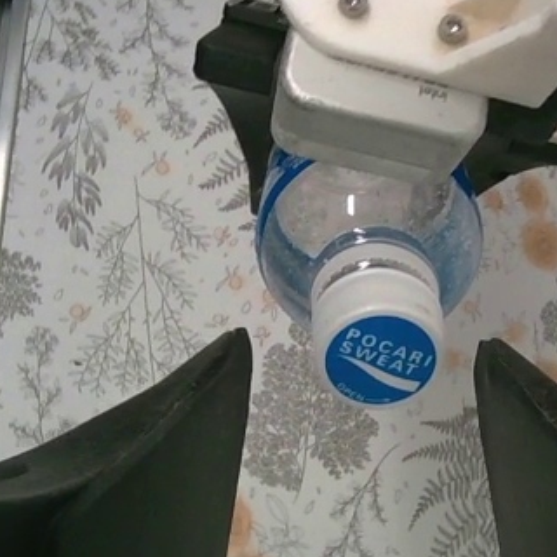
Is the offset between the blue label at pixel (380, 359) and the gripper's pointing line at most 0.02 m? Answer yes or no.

Yes

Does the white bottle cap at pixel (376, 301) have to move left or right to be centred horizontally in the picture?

Left

